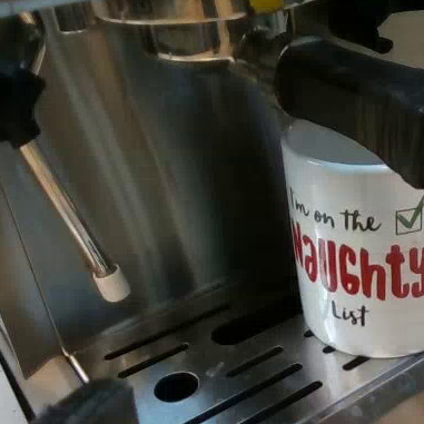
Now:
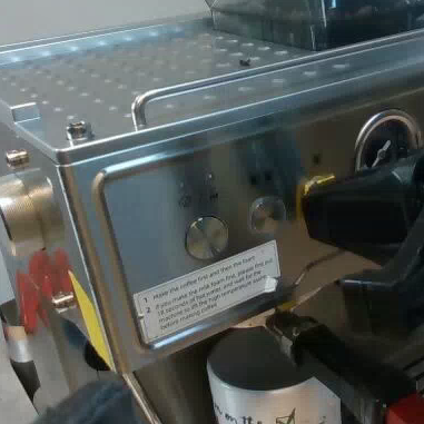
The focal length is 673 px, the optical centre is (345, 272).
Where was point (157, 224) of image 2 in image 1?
out of view
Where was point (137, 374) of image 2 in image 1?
[50, 159]
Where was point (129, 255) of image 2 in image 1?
out of view
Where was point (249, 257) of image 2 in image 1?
out of view
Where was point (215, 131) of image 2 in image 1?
out of view
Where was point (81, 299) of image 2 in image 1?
out of view
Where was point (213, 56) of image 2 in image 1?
out of view
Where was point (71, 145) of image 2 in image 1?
out of view
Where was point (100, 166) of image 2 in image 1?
out of view
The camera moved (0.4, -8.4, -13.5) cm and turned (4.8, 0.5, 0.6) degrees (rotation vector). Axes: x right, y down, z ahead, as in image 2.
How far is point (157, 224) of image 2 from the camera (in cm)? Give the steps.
Match in image 1: out of view, so can't triangulate
Estimated depth ≈ 26.9 cm
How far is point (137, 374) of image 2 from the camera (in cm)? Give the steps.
Match in image 1: (50, 159)
Lens distortion: small
With the camera's turn undone = (50, 159) rotated by (-4.8, -0.5, -0.6) degrees = (45, 219)
Disparity in y = 219 − 374 = -155 px
Pixels from centre = 219 − 272 = -53 px
Depth = (focal length × move down − pixels from centre × move ahead) / disparity = (673 × (-8.4) − (-53) × (-13.5)) / (-155) = (-5653.2 − 715.5) / (-155) = -6368.7 / (-155) = 41.1 cm
